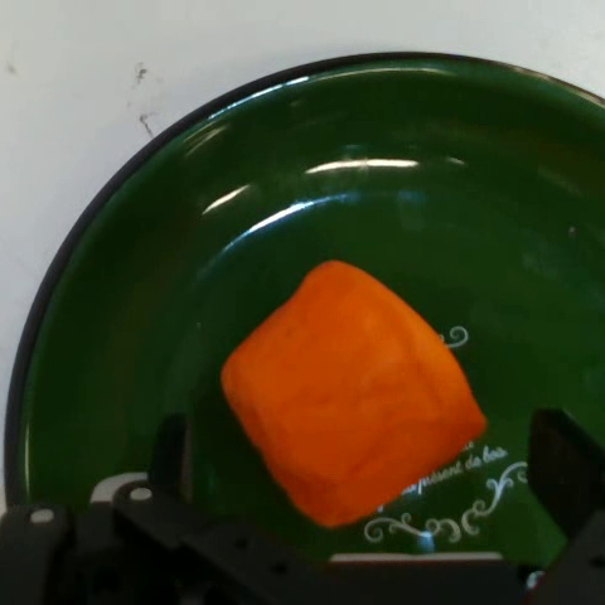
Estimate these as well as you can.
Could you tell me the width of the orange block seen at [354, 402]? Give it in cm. Maybe 5.1 cm.
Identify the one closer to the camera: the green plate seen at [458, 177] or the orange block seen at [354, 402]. The nearer one is the orange block.
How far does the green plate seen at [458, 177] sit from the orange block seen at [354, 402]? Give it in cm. Around 10.4 cm.
